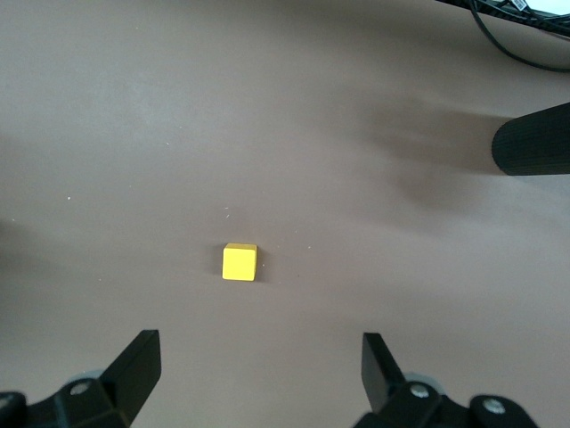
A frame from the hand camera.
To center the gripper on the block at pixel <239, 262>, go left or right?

left

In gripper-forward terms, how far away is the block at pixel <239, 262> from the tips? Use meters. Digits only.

0.370

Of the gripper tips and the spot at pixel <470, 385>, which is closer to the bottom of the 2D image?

the spot at pixel <470, 385>

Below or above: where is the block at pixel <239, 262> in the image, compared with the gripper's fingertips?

above

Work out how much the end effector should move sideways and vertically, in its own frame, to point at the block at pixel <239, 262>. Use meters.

left: 0.060, down: 0.057

